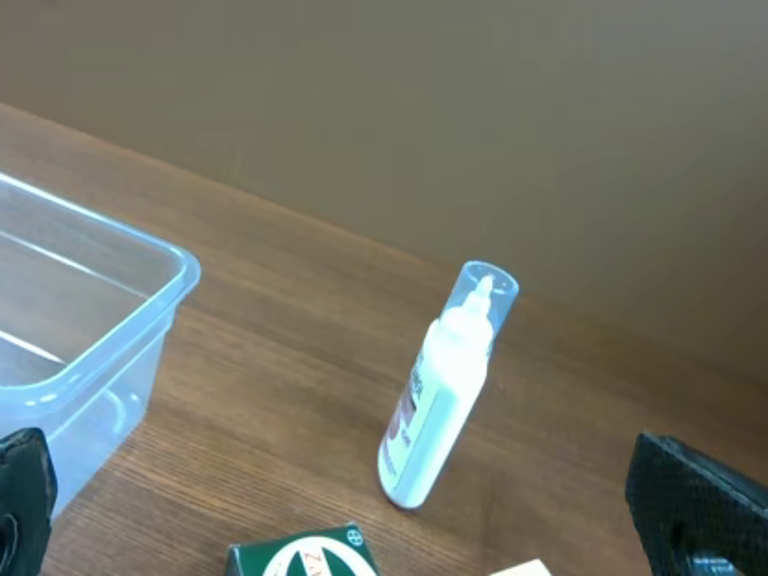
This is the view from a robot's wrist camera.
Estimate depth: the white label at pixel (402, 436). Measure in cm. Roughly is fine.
Approx. 32 centimetres
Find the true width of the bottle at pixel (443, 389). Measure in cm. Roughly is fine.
Approx. 4 centimetres
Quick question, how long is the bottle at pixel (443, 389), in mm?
Approx. 141 millimetres
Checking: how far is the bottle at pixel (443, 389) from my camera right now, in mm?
Approx. 297 millimetres
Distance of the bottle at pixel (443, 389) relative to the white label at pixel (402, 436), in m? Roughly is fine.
Approx. 0.05 metres
